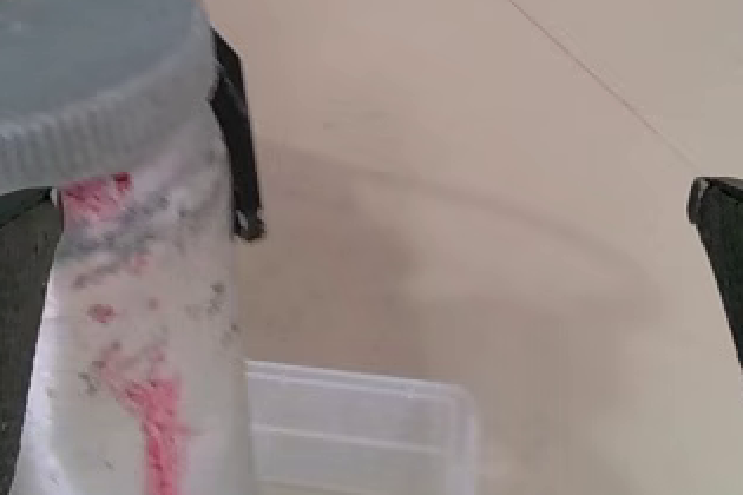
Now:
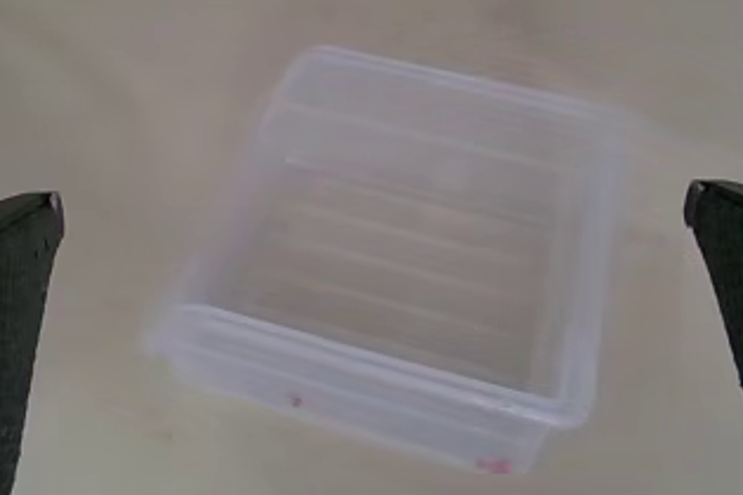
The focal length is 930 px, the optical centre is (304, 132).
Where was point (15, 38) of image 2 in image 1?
out of view
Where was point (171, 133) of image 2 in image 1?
hidden
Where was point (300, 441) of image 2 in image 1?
out of view
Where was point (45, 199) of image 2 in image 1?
on the gripper
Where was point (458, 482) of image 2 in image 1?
out of view
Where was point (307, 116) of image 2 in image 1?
hidden
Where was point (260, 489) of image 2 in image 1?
out of view
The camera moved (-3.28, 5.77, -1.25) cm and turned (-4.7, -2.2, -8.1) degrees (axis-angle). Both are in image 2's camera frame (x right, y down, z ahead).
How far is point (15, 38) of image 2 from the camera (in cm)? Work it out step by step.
Match in image 1: out of view, so can't triangulate
Depth ≈ 34.4 cm
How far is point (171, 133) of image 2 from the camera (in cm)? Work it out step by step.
Match in image 1: hidden, so can't triangulate
Depth ≈ 31.0 cm
